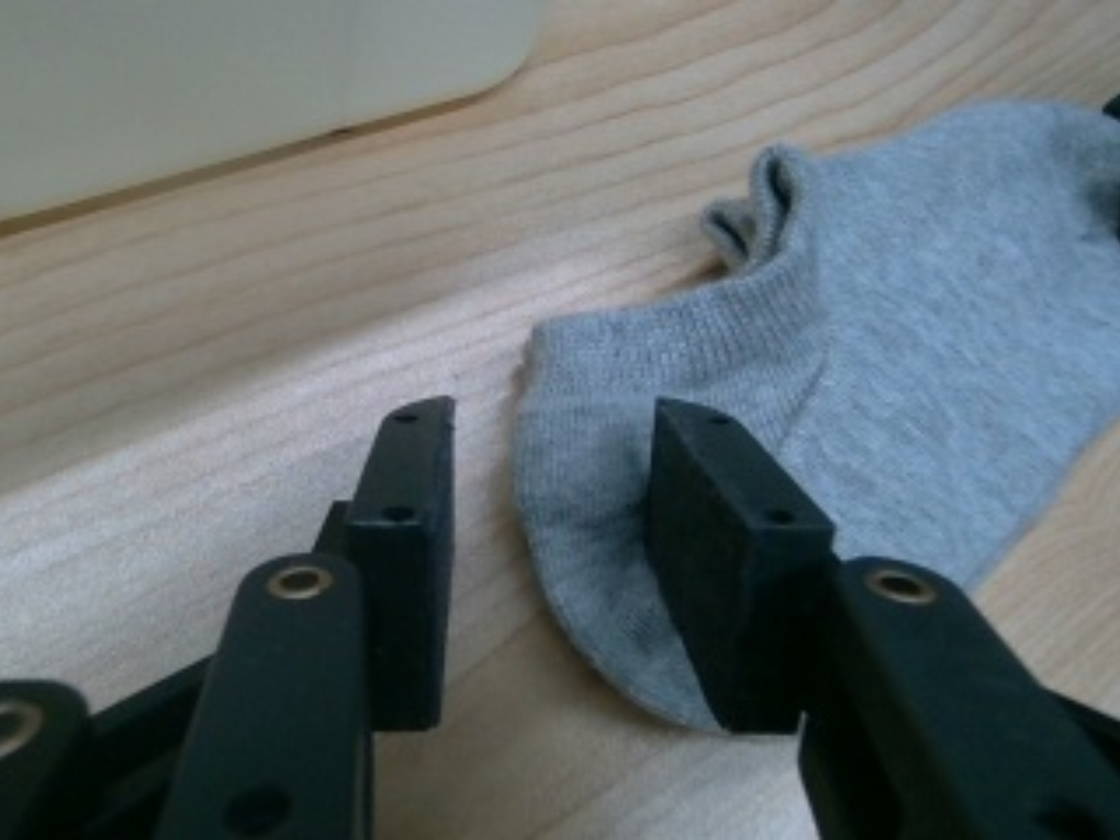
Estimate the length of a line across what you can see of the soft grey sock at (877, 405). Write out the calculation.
True span ≈ 7.8 cm
Edges: (723, 204), (996, 559)
Span in the image = √((996 - 723)² + (559 - 204)²) = 448 px
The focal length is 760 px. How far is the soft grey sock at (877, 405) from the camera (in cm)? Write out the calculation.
Distance from the camera = focal length × true span / span in the image = 760 × 7.8 / 448 = 13.2 cm
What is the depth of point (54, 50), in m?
0.095
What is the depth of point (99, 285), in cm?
11.8
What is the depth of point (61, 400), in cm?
10.8
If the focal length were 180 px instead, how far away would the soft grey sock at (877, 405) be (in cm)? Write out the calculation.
Distance from the camera = focal length × true span / span in the image = 180 × 7.8 / 448 = 3.1 cm
